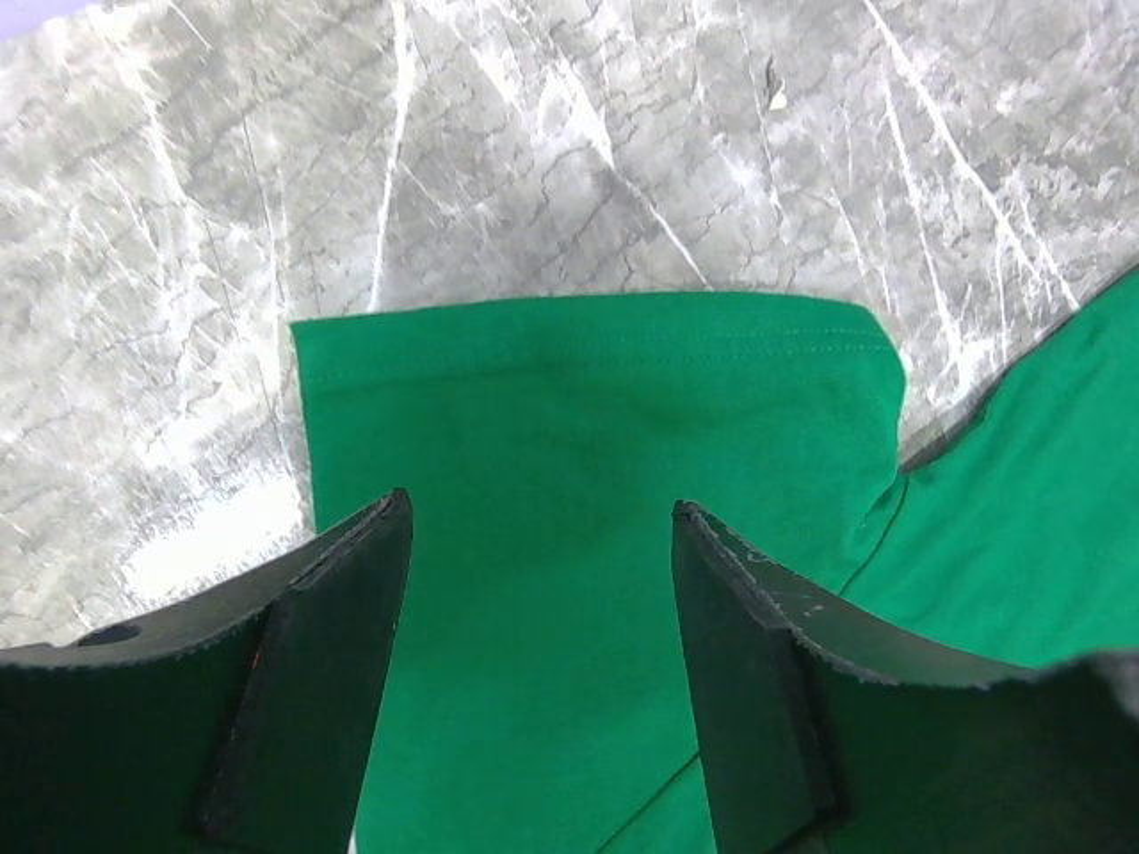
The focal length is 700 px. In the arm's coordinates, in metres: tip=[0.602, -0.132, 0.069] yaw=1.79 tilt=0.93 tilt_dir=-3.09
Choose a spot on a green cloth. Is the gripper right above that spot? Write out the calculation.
Green cloth: at (543, 427)
Where the gripper would land: (509, 498)
Gap right in the picture ≈ 0.010 m
Gap up in the picture ≈ 0.020 m
Picture right, in the arm's axes = (cos(yaw), sin(yaw)) = (cos(1.79), sin(1.79)) = (-0.217, 0.976)
Picture up, in the arm's axes = (-sin(yaw), cos(yaw)) = (-0.976, -0.217)
Move = gap right × picture right + gap up × picture up = 0.010 × (-0.217, 0.976) + 0.020 × (-0.976, -0.217) = (-0.022, 0.005) m
New position = tip + move = (0.602, -0.132) + (-0.022, 0.005) = (0.580, -0.127) m
Length of the move = √((-0.022)² + 0.005²) = 0.023 m
Lined up (within 0.02 m)? 0.023 ≥ 0.02, so no
